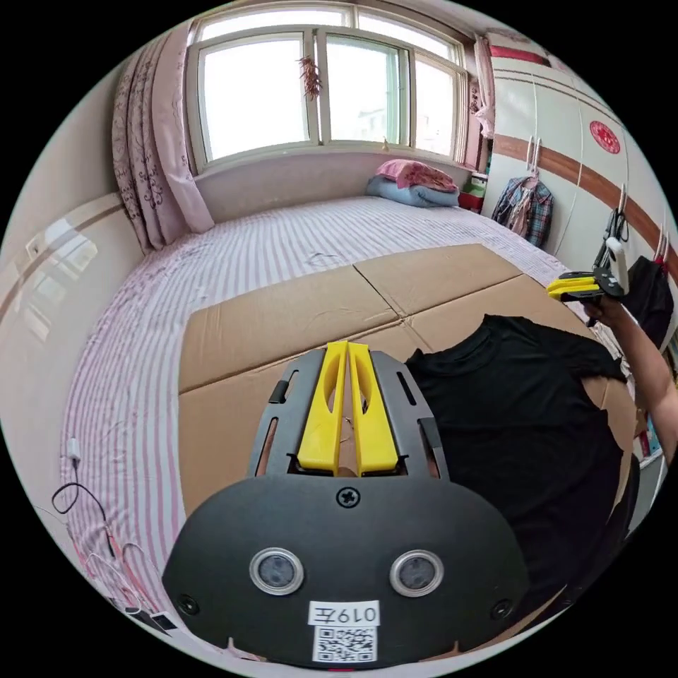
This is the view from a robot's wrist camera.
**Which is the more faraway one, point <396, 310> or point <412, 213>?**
point <412, 213>

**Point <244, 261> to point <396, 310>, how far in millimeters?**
834 millimetres

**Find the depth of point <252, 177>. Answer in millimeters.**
1463 millimetres

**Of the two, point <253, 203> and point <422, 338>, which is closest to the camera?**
point <422, 338>

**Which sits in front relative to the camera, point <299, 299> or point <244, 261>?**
point <299, 299>

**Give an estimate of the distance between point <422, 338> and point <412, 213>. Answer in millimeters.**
1462 millimetres

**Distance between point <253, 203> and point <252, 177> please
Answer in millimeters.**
281 millimetres

